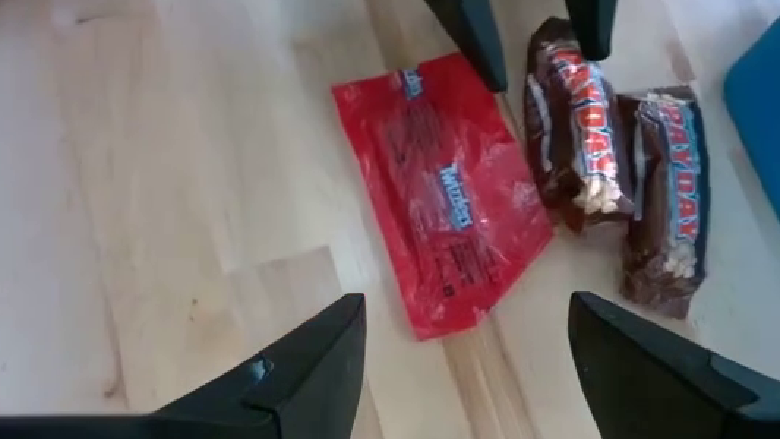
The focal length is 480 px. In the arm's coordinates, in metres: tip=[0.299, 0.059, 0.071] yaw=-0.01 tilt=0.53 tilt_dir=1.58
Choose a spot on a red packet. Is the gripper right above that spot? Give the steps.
Red packet: at (445, 189)
Going straight down, the gripper lands at: (465, 319)
Gap right in the picture ≈ -0.008 m
Gap up in the picture ≈ 0.051 m
Picture right, in the arm's axes = (cos(yaw), sin(yaw)) = (cos(-0.01), sin(-0.01)) = (1.000, -0.010)
Picture up, in the arm's axes = (-sin(yaw), cos(yaw)) = (0.010, 1.000)
Move = gap right × picture right + gap up × picture up = -0.008 × (1.000, -0.010) + 0.051 × (0.010, 1.000) = (-0.007, 0.051) m
Target = tip + move = (0.299, 0.059) + (-0.007, 0.051) = (0.292, 0.110) m
Distance to move = √((-0.007)² + 0.051²) = 0.051 m
Lined up (within 0.02 m)? 0.051 ≥ 0.02, so no
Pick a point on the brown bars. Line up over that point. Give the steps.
Brown bars: at (622, 167)
Going straight down, the gripper lands at: (465, 319)
Gap right in the picture ≈ 0.059 m
Gap up in the picture ≈ 0.057 m
Picture right, in the arm's axes = (cos(yaw), sin(yaw)) = (cos(-0.01), sin(-0.01)) = (1.000, -0.010)
Picture up, in the arm's axes = (-sin(yaw), cos(yaw)) = (0.010, 1.000)
Move = gap right × picture right + gap up × picture up = 0.059 × (1.000, -0.010) + 0.057 × (0.010, 1.000) = (0.060, 0.056) m
Target = tip + move = (0.299, 0.059) + (0.060, 0.056) = (0.359, 0.115) m
Distance to move = √(0.060² + 0.056²) = 0.082 m
Lined up before moving (within 0.02 m)? 0.082 ≥ 0.02, so no
